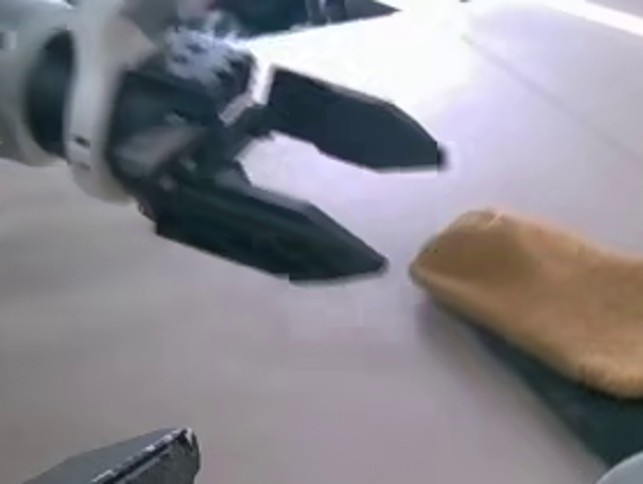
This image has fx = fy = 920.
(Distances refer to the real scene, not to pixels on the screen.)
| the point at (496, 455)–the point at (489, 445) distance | 0.2 in |
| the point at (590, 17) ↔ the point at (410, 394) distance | 19.7 in |
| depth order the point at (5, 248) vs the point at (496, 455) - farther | The point at (5, 248) |
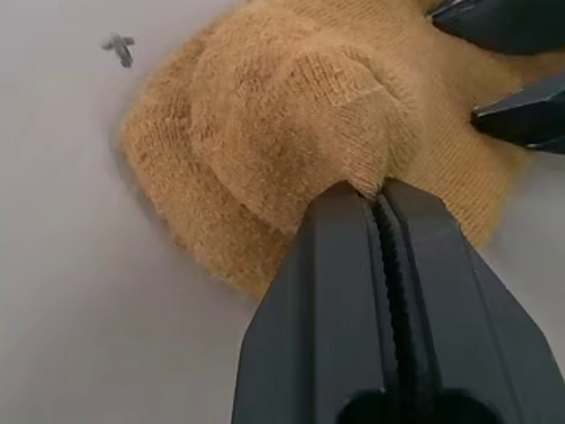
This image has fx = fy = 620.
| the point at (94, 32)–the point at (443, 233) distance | 3.5 in |
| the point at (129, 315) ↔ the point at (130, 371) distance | 0.4 in |
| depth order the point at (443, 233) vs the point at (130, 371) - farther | The point at (130, 371) |
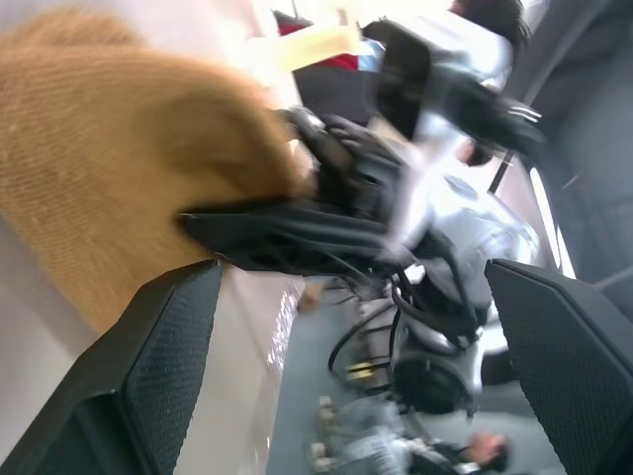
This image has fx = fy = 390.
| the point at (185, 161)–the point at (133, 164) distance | 0.5 in |
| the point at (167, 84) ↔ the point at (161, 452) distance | 2.9 in |
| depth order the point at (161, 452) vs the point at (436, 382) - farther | The point at (436, 382) |
